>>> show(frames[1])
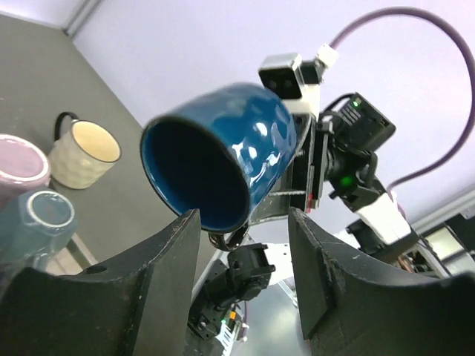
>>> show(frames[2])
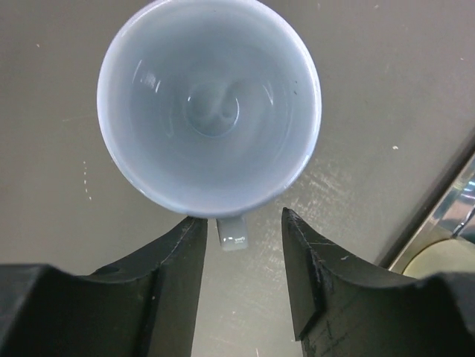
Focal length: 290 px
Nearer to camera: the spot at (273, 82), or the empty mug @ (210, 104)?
spot at (273, 82)
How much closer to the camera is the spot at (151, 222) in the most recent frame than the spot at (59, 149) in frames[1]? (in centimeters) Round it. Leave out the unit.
23
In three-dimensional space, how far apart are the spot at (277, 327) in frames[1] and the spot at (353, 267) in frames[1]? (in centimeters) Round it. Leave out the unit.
74
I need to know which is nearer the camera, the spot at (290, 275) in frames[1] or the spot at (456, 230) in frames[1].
spot at (290, 275) in frames[1]
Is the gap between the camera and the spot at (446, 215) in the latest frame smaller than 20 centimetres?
nope
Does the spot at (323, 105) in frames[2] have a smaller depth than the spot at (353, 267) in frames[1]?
nope
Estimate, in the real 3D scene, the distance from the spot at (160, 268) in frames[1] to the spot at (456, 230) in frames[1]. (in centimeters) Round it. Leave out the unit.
101
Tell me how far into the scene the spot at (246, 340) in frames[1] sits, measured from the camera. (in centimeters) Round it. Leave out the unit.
60
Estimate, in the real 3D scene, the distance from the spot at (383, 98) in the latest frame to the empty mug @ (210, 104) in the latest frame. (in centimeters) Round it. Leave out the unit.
13
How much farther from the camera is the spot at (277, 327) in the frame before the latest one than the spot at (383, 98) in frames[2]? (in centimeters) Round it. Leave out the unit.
51
